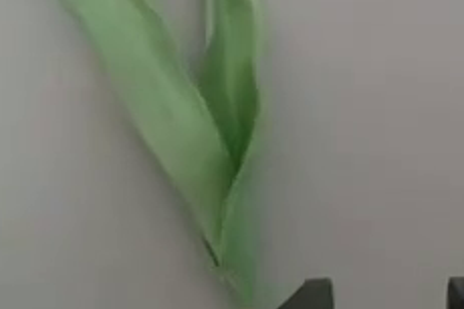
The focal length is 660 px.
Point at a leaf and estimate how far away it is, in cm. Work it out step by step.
Pixel: (122, 23)
Edge pixels: (94, 46), (152, 9)
Span in pixels = √((152 − 94)² + (46 − 9)²) = 69 px
Real span ≈ 1.6 cm
Distance from the camera = focal length × real span ÷ span in pixels = 660 × 1.6 ÷ 69 = 15.3 cm
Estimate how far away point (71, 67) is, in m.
0.16
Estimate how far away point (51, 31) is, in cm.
15.8
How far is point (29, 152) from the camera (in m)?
0.16
